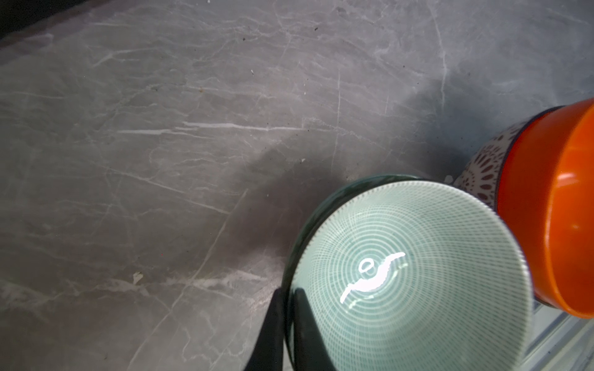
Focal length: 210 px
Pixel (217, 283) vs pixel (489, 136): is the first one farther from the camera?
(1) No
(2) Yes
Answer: (1)
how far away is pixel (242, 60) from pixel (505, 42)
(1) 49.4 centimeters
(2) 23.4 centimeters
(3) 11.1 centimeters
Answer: (2)
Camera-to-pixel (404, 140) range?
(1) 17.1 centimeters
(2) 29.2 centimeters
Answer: (1)
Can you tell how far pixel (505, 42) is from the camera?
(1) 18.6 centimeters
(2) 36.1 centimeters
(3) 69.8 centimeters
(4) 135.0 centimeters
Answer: (1)
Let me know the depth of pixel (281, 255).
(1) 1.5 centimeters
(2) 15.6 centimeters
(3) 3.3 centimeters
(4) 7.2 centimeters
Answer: (2)
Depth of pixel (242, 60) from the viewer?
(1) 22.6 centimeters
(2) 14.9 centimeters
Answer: (2)
